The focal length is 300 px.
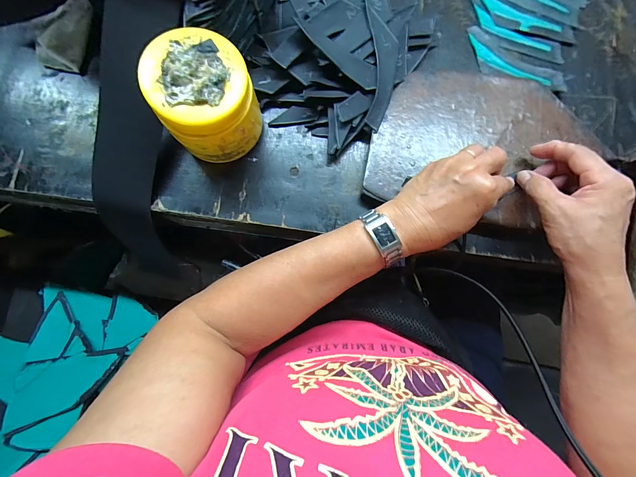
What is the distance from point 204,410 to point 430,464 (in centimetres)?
13.9

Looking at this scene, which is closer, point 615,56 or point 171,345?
point 171,345

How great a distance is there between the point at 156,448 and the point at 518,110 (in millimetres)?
447

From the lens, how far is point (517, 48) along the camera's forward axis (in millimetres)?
375

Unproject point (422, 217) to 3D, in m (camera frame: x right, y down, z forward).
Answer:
(0.094, -0.019, 0.273)

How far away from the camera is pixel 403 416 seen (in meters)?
0.195

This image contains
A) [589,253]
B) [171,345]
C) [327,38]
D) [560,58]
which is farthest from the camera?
[560,58]

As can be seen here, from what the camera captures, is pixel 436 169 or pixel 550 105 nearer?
pixel 436 169

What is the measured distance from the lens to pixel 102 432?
168mm

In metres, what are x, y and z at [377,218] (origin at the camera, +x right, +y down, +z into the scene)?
(0.054, -0.019, 0.277)

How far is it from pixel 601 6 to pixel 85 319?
878 millimetres

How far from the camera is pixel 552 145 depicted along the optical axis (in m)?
0.303

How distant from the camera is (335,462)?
15.6cm

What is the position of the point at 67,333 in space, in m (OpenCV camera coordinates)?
(-0.417, 0.157, 0.504)

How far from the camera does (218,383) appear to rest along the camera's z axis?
0.220 m

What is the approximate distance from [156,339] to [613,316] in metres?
0.377

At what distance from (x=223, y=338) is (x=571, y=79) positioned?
493 millimetres

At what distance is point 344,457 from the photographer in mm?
160

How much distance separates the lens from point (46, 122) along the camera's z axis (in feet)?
1.154

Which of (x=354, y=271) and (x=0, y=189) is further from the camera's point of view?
(x=0, y=189)

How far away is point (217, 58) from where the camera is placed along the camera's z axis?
26.8cm

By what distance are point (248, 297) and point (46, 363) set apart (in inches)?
17.81

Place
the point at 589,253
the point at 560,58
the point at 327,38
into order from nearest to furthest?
the point at 589,253 < the point at 327,38 < the point at 560,58
